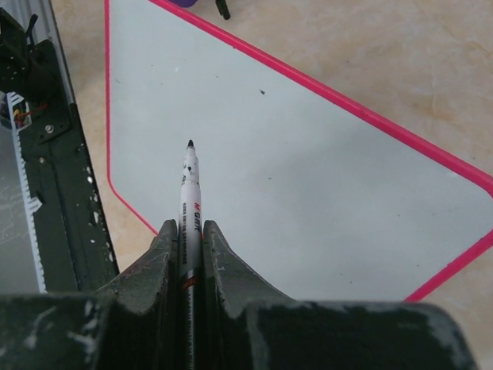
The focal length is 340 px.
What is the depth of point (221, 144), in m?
0.294
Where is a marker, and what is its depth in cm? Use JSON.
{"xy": [190, 231], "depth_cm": 12.5}
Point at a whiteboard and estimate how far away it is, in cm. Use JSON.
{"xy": [356, 214], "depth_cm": 23.2}
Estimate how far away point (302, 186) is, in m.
0.253
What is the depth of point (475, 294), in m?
0.352
